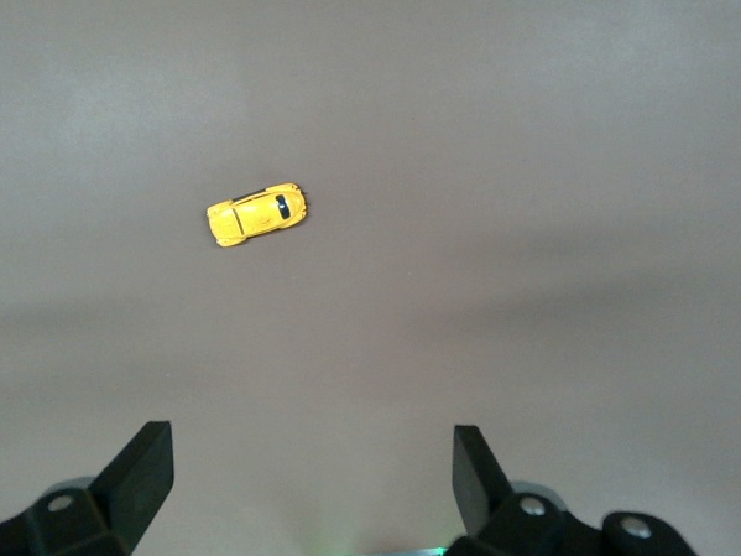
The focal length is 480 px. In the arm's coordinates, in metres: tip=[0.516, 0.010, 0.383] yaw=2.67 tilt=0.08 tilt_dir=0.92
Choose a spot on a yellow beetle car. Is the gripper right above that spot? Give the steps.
Yellow beetle car: pixel (275, 208)
Where the gripper would land: (340, 246)
Offset right in the image ≈ -0.066 m
Offset up in the image ≈ 0.046 m
Image right, in the arm's axes = (cos(yaw), sin(yaw)) = (cos(2.67), sin(2.67)) = (-0.891, 0.454)
Image up, in the arm's axes = (-sin(yaw), cos(yaw)) = (-0.454, -0.891)
Move = offset right × image right + offset up × image up = -0.066 × (-0.891, 0.454) + 0.046 × (-0.454, -0.891) = (0.038, -0.071) m
Goal = tip + move = (0.516, 0.010) + (0.038, -0.071) = (0.554, -0.061) m
Distance to move = √(0.038² + (-0.071)²) = 0.081 m
Lined up (within 0.02 m)? 0.081 ≥ 0.02, so no
